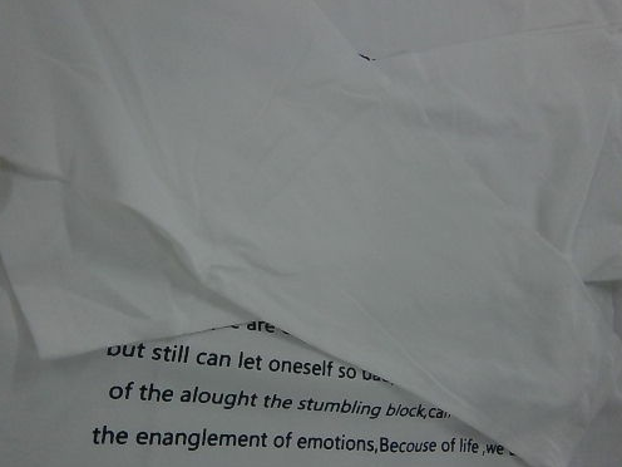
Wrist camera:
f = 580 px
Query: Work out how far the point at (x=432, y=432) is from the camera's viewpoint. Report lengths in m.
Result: 0.379 m.
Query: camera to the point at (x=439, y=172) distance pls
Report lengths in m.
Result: 0.405 m.
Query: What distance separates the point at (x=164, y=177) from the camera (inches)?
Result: 12.5 in.
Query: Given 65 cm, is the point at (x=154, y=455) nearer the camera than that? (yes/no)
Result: Yes.
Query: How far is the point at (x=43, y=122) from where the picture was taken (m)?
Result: 0.293 m.
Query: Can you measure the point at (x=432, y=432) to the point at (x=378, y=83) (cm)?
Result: 23.1 cm.
